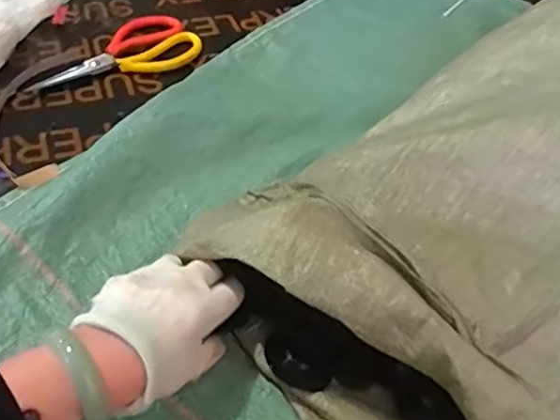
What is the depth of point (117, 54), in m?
0.72
